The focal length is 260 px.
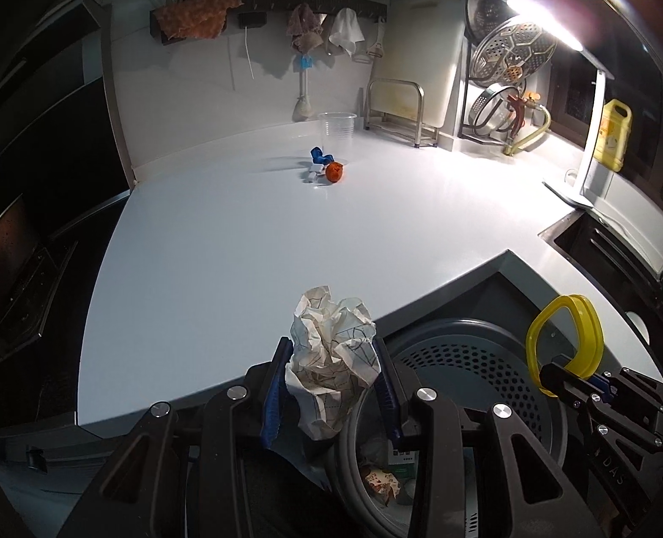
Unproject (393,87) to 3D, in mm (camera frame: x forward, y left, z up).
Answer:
(538, -158, 473)

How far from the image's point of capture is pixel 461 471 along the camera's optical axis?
41mm

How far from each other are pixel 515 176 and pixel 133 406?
0.77 metres

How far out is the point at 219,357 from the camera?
0.551ft

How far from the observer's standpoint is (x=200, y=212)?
1.075 ft

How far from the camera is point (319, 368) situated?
9.0cm

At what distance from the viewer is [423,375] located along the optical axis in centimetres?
33.1

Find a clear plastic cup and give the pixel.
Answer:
(338, 130)

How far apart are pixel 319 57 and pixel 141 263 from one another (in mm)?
643

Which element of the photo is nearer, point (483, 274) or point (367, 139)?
point (483, 274)

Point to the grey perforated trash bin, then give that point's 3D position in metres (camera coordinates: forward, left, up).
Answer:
(480,360), at (0.289, -0.199, -0.120)

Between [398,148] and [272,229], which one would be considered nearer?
[272,229]

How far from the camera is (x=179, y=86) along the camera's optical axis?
40.9cm

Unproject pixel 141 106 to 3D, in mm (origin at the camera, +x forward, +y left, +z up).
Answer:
(385, 436, 381)

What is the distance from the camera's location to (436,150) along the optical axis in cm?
55.5

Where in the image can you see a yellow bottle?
(613, 136)

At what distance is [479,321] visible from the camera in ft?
0.88

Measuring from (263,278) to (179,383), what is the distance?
0.386ft

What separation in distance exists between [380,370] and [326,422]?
3.1 centimetres

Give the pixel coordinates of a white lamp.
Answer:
(590, 145)

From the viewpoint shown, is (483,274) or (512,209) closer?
(483,274)

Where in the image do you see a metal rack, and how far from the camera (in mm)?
(399,111), 560 mm
